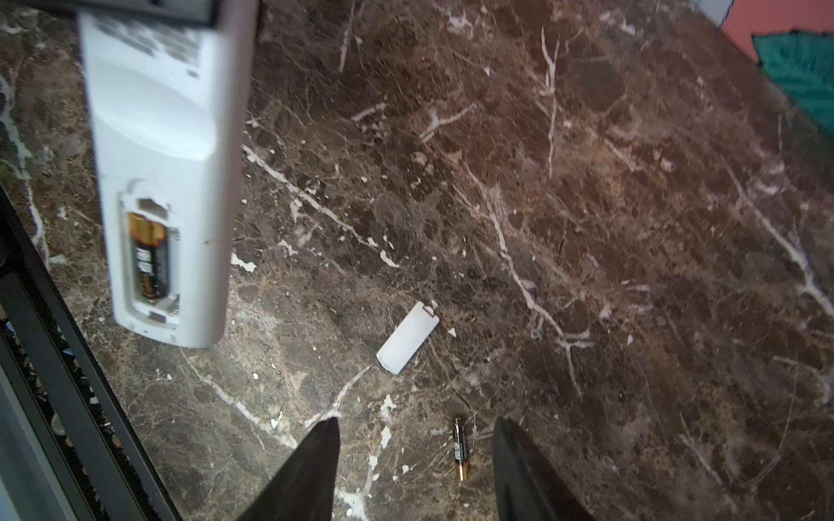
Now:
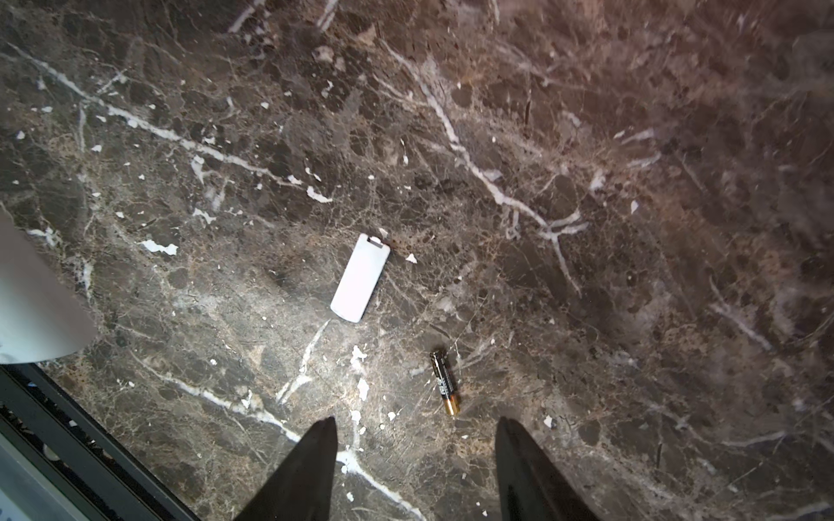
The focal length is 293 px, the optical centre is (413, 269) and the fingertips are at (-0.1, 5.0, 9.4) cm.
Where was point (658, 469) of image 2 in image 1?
out of view
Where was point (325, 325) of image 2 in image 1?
[366, 369]
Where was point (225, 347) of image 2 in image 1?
[271, 365]
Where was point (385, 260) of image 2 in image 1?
[433, 328]
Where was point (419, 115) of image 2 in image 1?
[481, 223]
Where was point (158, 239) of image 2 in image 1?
[241, 255]
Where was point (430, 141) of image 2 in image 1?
[486, 245]
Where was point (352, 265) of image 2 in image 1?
[404, 325]
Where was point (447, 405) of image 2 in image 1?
[458, 470]
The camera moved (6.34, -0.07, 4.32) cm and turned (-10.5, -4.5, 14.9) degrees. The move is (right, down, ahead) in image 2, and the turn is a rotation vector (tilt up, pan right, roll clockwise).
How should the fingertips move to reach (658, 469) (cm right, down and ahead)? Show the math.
Match in image 1: out of view, so can't triangulate
Depth ≈ 20.8 cm
Right of the camera ≈ 17.5 cm
Down from the camera ≈ 13.3 cm
Offset = (right, down, depth) - fingertips = (17.5, 13.3, 20.8) - (-0.1, 5.0, 9.4) = (17.6, 8.3, 11.4) cm
Between the fingers? no
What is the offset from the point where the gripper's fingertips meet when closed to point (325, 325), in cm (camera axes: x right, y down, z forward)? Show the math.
Match in image 1: (366, 369)
Lens distortion: small
Without the rotation = (366, 369) rotated by (10.5, 4.5, -14.9) degrees = (410, 317)
Disparity in x = 410 - 325 = 85 px
Pixels from centre = 410 - 413 = -3 px
Depth = (focal length * move right - pixels from centre * move ahead) / disparity = (293 * 6.34 - (-3) * 4.32) / 85 = (1857.62 - (-12.96)) / 85 = 1870.58 / 85 = 22.0 cm
Right of the camera ≈ -6.6 cm
Down from the camera ≈ 3.9 cm
Offset = (right, down, depth) - fingertips = (-6.6, 3.9, 22.0) - (-0.1, 5.0, 9.4) = (-6.5, -1.1, 12.6) cm
Between the fingers? no
